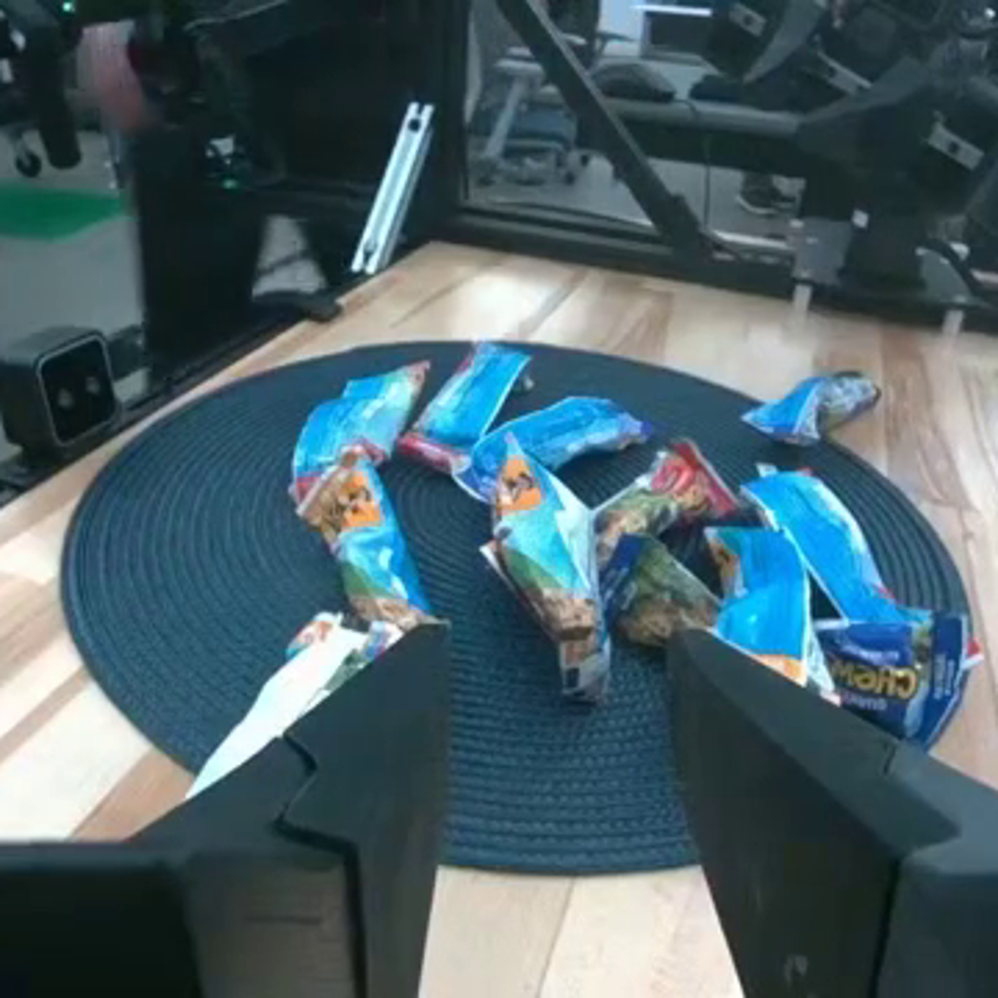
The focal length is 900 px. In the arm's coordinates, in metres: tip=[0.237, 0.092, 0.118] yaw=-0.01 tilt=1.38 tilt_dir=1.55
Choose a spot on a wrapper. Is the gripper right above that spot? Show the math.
Wrapper: at (827, 400)
Spot straight below the gripper: below the image
Gap right in the image ≈ 0.184 m
Gap up in the image ≈ 0.350 m
Image right, in the arm's axes = (cos(yaw), sin(yaw)) = (cos(-0.01), sin(-0.01)) = (1.000, -0.010)
Image up, in the arm's axes = (-sin(yaw), cos(yaw)) = (0.010, 1.000)
Move = gap right · image right + gap up · image up = 0.184 · (1.000, -0.010) + 0.350 · (0.010, 1.000) = (0.188, 0.348) m
Goal = tip + move = (0.237, 0.092) + (0.188, 0.348) = (0.425, 0.440) m
Length of the move = √(0.188² + 0.348²) = 0.396 m
Lined up (within 0.02 m)? 0.396 ≥ 0.02, so no
